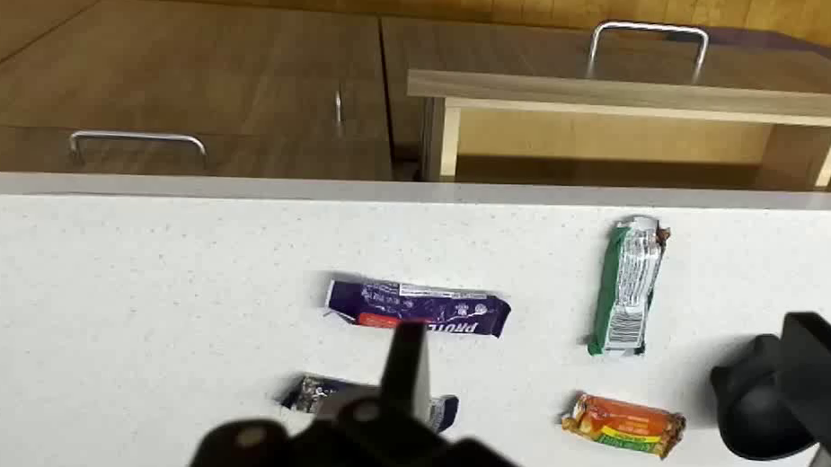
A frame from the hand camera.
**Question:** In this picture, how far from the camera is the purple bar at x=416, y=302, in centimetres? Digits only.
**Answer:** 52.0

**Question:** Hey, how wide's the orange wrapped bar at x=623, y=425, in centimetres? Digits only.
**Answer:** 4.6

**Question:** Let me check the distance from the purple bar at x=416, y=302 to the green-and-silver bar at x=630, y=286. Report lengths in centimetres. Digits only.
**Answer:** 17.4

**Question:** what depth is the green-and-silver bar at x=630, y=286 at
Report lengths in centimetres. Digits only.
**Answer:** 53.5

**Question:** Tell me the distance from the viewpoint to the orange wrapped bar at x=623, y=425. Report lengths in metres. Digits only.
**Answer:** 0.631

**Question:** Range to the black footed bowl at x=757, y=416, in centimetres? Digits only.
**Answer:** 60.4

